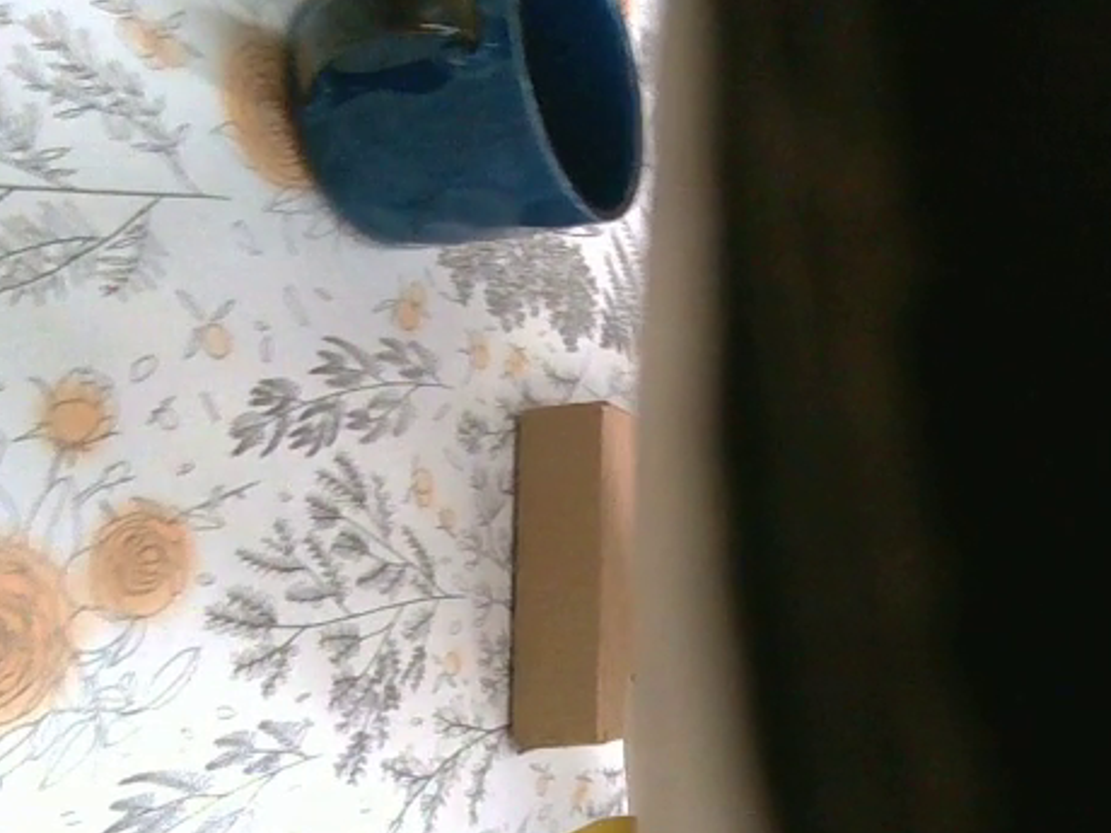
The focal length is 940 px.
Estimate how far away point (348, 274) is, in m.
0.310
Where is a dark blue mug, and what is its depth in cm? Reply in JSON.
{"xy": [464, 83], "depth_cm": 25.6}
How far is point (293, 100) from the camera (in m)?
0.284
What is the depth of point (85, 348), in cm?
22.2
